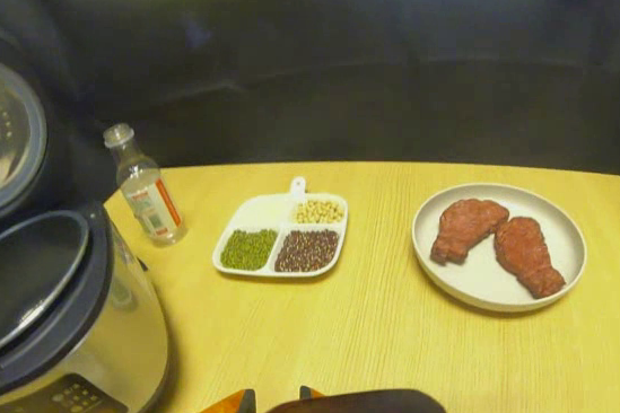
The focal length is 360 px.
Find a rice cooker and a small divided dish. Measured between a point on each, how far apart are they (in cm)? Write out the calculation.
Rice cooker: at (46, 340), depth: about 19.7 cm
Small divided dish: at (268, 212), depth: about 52.3 cm
Gap in the image plane: about 18.7 cm
Depth gap = 52.3 - 19.7 = 32.6 cm
Distance = sqrt(gap in the image plane^2 + depth gap^2) = sqrt(18.7^2 + 32.6^2) = 37.6 cm
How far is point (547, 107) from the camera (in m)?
0.508
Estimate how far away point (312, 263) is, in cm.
42.1
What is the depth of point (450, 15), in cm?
44.4
